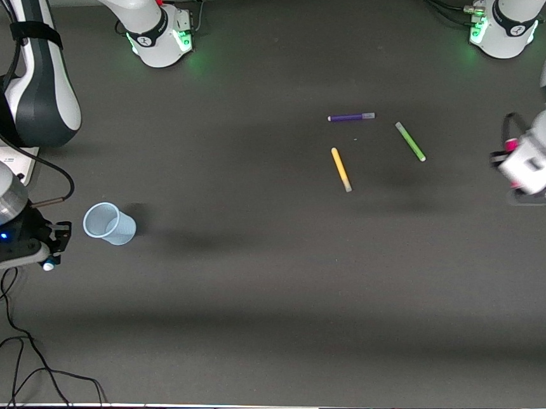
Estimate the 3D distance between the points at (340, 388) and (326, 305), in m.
0.18
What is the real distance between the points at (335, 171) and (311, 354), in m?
0.46
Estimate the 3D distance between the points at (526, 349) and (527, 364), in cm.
3.4
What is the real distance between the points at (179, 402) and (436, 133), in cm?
93.1
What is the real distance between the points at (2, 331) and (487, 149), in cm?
131.8
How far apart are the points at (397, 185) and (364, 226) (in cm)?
14.5
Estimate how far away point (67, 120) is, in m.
0.57
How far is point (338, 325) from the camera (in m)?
0.99
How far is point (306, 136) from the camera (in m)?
1.17
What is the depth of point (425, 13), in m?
1.30
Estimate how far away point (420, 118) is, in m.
1.17
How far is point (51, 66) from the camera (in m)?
0.57
